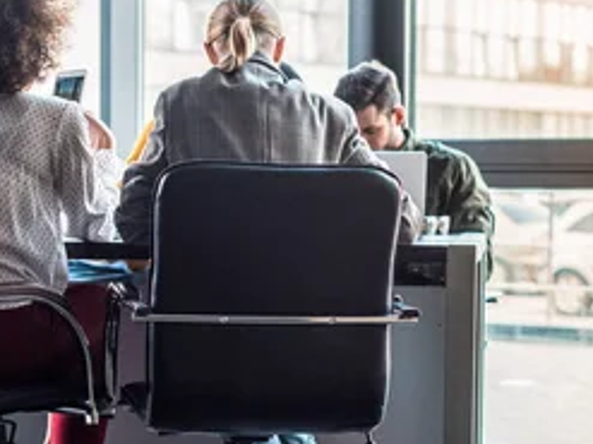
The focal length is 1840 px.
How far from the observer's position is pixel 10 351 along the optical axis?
3400 millimetres

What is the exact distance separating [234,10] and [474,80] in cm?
234

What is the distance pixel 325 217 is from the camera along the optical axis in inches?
124

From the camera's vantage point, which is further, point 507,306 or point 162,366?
point 507,306

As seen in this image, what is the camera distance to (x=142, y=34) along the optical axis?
6629 mm

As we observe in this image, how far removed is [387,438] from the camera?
13.5ft

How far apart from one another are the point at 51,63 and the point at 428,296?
110 centimetres

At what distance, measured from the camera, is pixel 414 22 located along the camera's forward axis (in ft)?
19.6

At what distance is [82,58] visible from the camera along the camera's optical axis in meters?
6.67

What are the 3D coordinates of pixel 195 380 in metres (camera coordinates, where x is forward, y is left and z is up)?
(3.18, 0.17, -0.27)

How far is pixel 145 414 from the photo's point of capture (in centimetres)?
324

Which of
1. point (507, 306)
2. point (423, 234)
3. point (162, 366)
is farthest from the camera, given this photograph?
point (507, 306)

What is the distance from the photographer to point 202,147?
11.6 feet

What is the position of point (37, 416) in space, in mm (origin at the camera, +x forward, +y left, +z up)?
(4343, 615, -461)

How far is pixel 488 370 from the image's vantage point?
234 inches

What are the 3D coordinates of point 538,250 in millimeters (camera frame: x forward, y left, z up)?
(5833, -766, -91)

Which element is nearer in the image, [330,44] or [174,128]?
[174,128]

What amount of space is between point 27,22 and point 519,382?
283 cm

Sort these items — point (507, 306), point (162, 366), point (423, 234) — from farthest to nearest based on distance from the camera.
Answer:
point (507, 306) > point (423, 234) > point (162, 366)

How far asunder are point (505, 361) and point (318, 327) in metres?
2.83

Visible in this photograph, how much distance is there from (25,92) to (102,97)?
3.06m

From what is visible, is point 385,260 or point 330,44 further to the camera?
point 330,44

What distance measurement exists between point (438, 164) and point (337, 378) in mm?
1924
